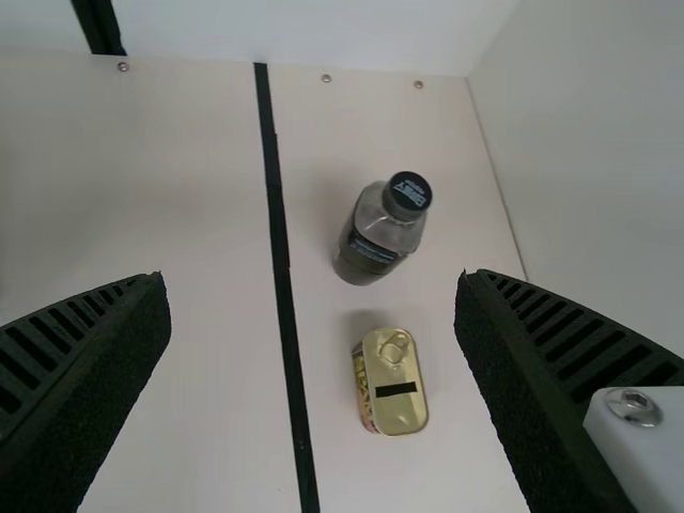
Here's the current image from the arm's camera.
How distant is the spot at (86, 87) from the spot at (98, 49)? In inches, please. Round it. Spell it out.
two inches
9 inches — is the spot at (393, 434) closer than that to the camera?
nope
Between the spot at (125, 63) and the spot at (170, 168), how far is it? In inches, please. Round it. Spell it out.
six inches
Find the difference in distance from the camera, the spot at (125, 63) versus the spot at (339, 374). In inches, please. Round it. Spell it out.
three inches
